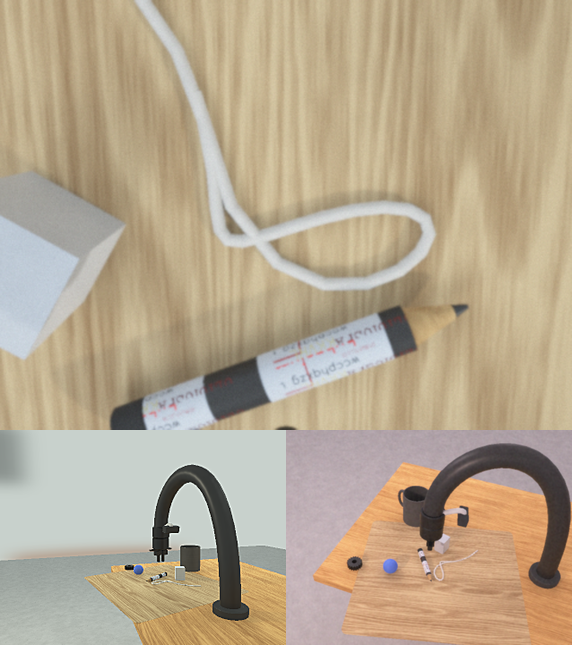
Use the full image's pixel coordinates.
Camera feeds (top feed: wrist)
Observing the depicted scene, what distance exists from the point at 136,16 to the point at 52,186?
6.2 cm

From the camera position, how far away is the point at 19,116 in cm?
18.5

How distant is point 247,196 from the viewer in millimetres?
192

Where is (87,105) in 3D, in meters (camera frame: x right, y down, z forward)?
(-0.066, -0.036, 0.185)

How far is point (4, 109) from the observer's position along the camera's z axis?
0.184 metres

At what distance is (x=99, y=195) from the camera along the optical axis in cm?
19.0

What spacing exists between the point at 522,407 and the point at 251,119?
0.471 ft

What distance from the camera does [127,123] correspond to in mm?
186

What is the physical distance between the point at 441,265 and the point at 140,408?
0.379 feet

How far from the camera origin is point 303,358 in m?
0.187

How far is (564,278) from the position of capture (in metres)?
0.200

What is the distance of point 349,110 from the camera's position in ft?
0.616

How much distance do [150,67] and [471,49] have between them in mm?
106

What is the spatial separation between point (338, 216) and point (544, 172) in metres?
0.072

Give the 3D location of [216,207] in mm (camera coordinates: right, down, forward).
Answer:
(-23, -3, 188)

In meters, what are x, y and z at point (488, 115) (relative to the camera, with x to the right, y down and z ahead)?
(0.068, -0.033, 0.189)

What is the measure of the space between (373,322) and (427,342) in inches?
1.08

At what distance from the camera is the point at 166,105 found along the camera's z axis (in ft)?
0.609
